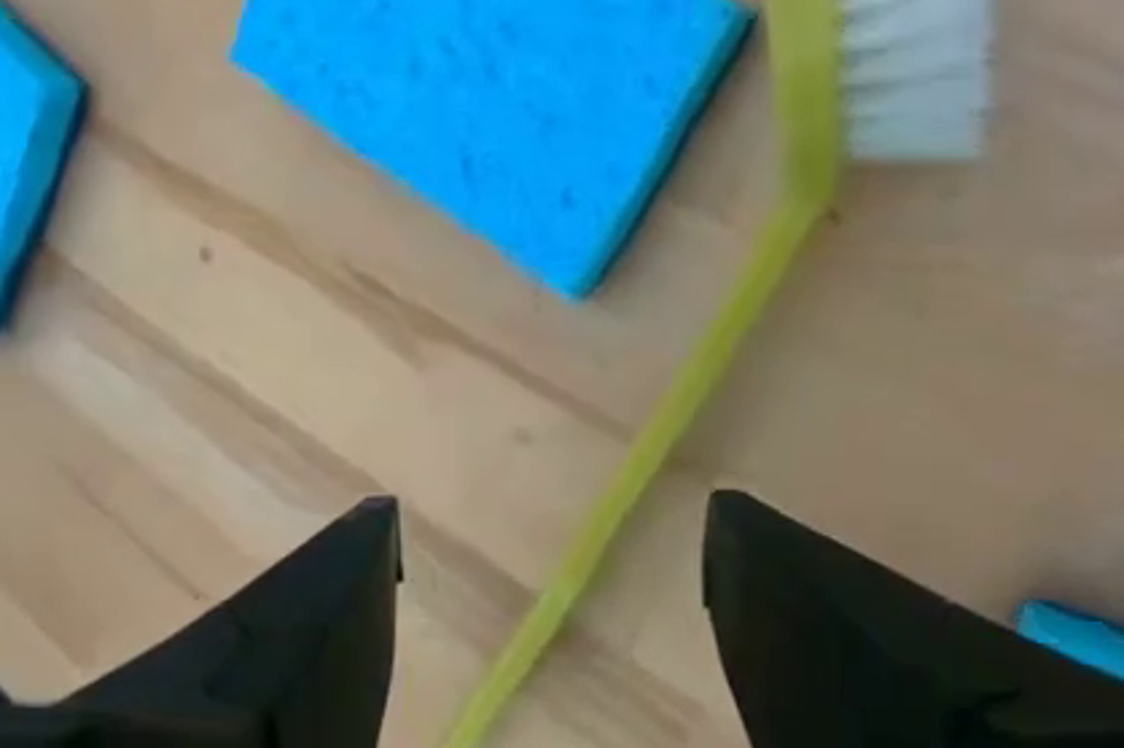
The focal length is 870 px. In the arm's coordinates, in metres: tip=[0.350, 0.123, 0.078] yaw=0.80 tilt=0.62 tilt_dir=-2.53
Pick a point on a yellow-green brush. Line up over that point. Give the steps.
Yellow-green brush: at (700, 402)
Going straight down, the gripper lands at: (744, 389)
Gap right in the picture ≈ -0.009 m
Gap up in the picture ≈ -0.004 m
Picture right, in the arm's axes = (cos(yaw), sin(yaw)) = (cos(0.80), sin(0.80)) = (0.697, 0.717)
Picture up, in the arm's axes = (-sin(yaw), cos(yaw)) = (-0.717, 0.697)
Move = gap right · picture right + gap up · picture up = -0.009 · (0.697, 0.717) + (-0.004) · (-0.717, 0.697) = (-0.003, -0.009) m
Goal = tip + move = (0.350, 0.123) + (-0.003, -0.009) = (0.347, 0.114) m
Length of the move = √((-0.003)² + (-0.009)²) = 0.009 m
Lined up already (within 0.02 m)? 0.009 < 0.02, so yes
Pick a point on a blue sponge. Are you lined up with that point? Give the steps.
Blue sponge: at (501, 79)
Going straight down, the gripper lands at: (744, 389)
Gap right in the picture ≈ -0.049 m
Gap up in the picture ≈ 0.059 m
Picture right, in the arm's axes = (cos(yaw), sin(yaw)) = (cos(0.80), sin(0.80)) = (0.697, 0.717)
Picture up, in the arm's axes = (-sin(yaw), cos(yaw)) = (-0.717, 0.697)
Move = gap right · picture right + gap up · picture up = -0.049 · (0.697, 0.717) + 0.059 · (-0.717, 0.697) = (-0.076, 0.006) m
Goal = tip + move = (0.350, 0.123) + (-0.076, 0.006) = (0.274, 0.129) m
Length of the move = √((-0.076)² + 0.006²) = 0.076 m
Lined up (within 0.02 m)? 0.076 ≥ 0.02, so no
